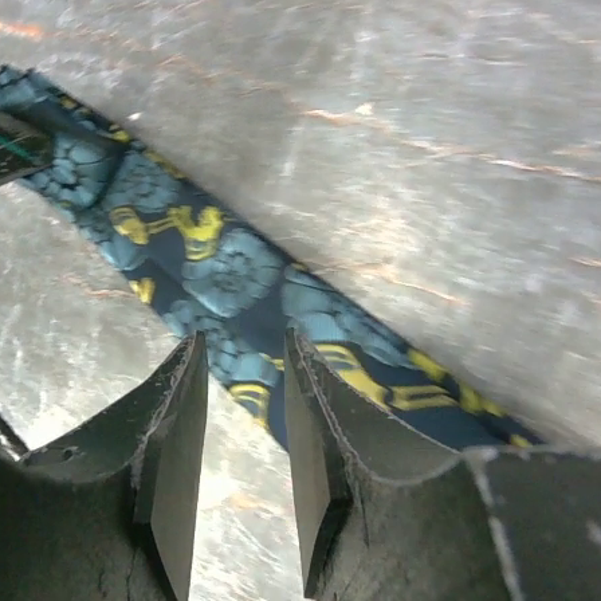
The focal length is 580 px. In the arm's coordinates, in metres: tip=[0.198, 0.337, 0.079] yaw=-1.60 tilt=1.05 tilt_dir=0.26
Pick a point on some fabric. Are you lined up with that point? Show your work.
Fabric: at (219, 282)
Going straight down, the gripper lands at: (332, 343)
Offset right in the picture ≈ -0.041 m
Offset up in the picture ≈ 0.023 m
Picture right, in the arm's axes = (cos(yaw), sin(yaw)) = (cos(-1.60), sin(-1.60)) = (-0.029, -1.000)
Picture up, in the arm's axes = (-sin(yaw), cos(yaw)) = (1.000, -0.029)
Move = offset right × picture right + offset up × picture up = -0.041 × (-0.029, -1.000) + 0.023 × (1.000, -0.029) = (0.024, 0.040) m
New position = tip + move = (0.198, 0.337) + (0.024, 0.040) = (0.222, 0.377) m
Length of the move = √(0.024² + 0.040²) = 0.047 m
Lined up (within 0.02 m)? 0.047 ≥ 0.02, so no
